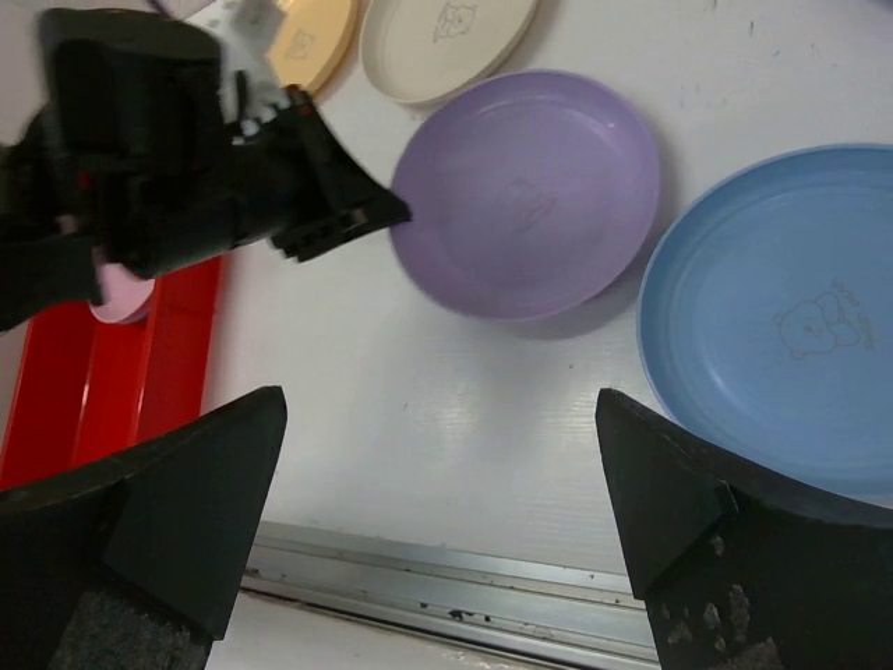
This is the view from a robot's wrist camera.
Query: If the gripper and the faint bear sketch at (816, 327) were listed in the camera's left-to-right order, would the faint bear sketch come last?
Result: Yes.
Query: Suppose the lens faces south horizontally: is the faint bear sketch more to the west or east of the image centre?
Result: West.
